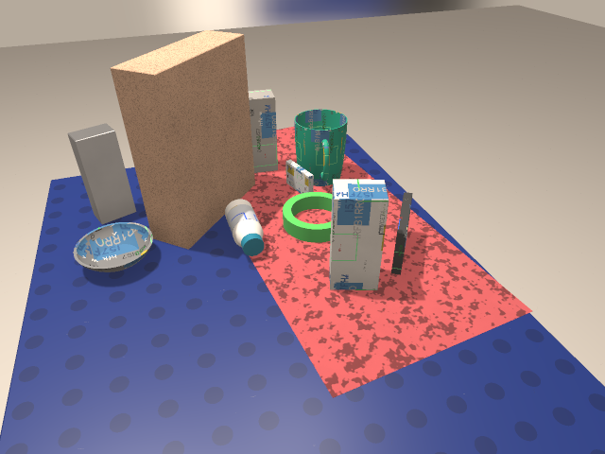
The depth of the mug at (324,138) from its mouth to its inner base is 10.0 cm.
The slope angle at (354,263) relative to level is 90°.
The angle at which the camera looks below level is 36°.
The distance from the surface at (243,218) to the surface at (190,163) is 10.4 cm.
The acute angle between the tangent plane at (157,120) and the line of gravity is 0°.
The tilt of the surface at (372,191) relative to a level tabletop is 0°.
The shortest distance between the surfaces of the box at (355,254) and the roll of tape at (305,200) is 5.5 cm.
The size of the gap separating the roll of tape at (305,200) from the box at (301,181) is 1.4 cm.
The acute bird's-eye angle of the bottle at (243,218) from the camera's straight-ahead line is 19°.
